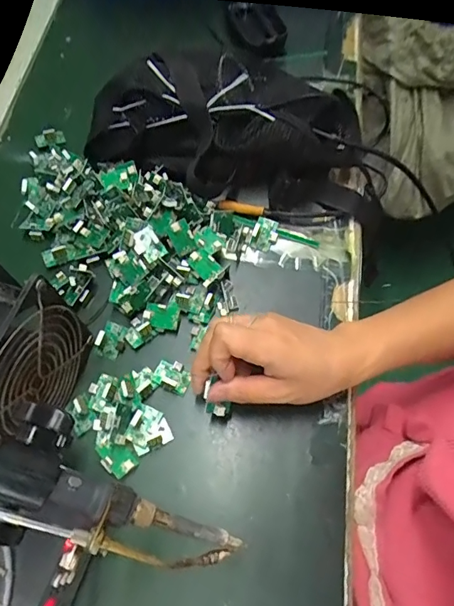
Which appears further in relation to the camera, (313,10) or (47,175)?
(313,10)

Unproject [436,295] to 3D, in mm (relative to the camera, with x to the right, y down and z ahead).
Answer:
(169, -6, 369)

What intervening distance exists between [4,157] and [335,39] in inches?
16.61

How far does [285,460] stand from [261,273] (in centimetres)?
17.1

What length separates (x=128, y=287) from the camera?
0.402 meters

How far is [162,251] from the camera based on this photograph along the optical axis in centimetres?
41.4

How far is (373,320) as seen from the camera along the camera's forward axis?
1.203ft

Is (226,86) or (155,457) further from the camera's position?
(226,86)

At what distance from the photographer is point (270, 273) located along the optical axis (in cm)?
43.4

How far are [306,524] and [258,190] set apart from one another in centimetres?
29.5

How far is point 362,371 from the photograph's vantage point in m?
0.344

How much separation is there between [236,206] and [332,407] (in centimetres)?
20.7

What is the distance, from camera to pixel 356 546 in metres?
0.340

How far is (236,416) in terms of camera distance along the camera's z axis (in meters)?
0.376

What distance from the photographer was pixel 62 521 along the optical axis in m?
0.216

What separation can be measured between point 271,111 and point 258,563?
1.211 ft

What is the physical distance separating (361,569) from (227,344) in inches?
7.65

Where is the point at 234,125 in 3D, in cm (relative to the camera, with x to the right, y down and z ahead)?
(0.7, -16.6, 42.8)

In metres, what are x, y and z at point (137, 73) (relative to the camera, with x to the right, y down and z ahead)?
(-0.085, -0.219, 0.437)

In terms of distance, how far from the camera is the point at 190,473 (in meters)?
0.357

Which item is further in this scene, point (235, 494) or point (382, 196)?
point (382, 196)

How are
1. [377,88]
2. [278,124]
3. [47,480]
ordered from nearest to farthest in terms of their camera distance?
1. [47,480]
2. [278,124]
3. [377,88]

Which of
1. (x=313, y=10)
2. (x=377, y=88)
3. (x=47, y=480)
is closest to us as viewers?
(x=47, y=480)
